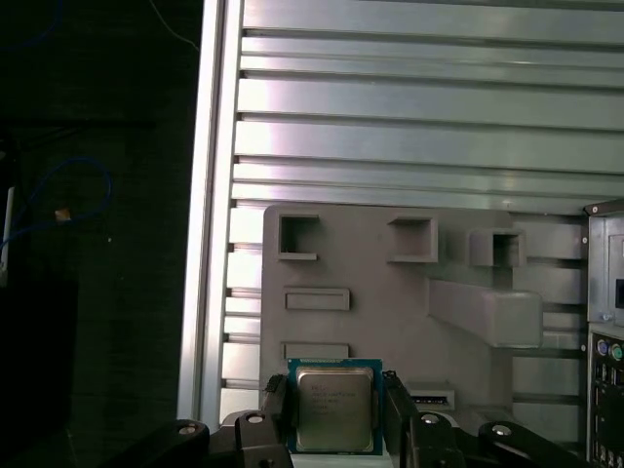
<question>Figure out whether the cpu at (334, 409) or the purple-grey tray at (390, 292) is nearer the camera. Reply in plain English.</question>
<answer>Looks like the cpu.</answer>
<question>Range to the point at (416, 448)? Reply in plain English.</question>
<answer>Roughly 0.092 m.</answer>
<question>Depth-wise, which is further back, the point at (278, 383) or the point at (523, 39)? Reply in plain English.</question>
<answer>The point at (523, 39), it's more distant.</answer>
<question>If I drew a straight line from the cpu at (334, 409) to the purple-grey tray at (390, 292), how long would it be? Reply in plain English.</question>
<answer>Best guess: 0.201 m.</answer>
